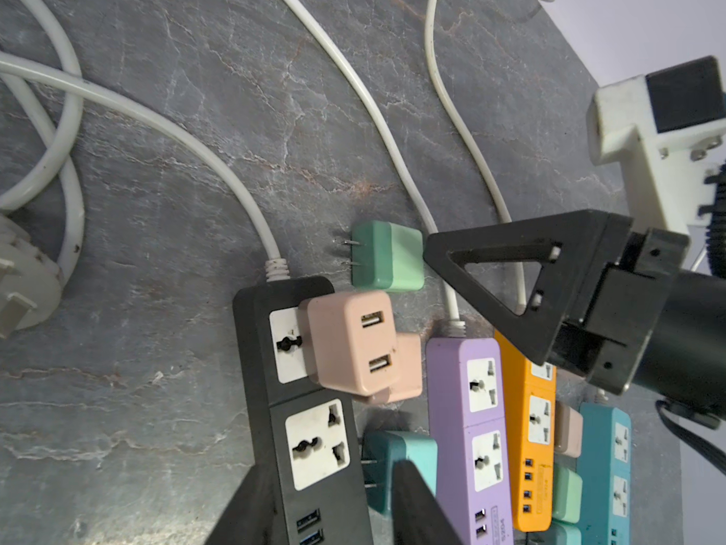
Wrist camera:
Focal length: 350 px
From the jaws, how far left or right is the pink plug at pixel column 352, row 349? 13 millimeters to the right
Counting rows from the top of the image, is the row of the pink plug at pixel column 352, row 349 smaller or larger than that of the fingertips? smaller
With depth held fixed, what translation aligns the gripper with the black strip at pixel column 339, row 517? 9 millimeters to the right; 97 millimeters down
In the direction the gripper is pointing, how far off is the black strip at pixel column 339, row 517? 52 millimeters
